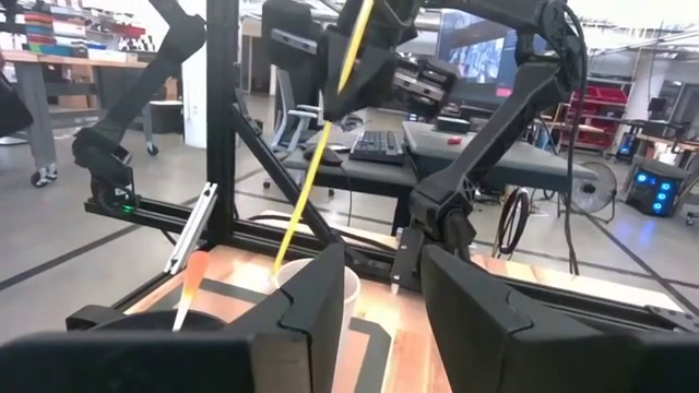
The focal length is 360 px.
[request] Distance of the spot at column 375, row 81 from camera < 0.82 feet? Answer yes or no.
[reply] no
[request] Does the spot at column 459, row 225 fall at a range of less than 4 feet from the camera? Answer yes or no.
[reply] yes
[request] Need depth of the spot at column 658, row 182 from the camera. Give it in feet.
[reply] It's roughly 12.5 feet from the lens.
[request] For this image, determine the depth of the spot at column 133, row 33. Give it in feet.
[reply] 10.3 feet or so.
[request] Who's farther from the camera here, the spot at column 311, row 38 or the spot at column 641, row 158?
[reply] I'd go with the spot at column 641, row 158.
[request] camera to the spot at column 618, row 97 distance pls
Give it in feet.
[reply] It's about 14.4 feet away.
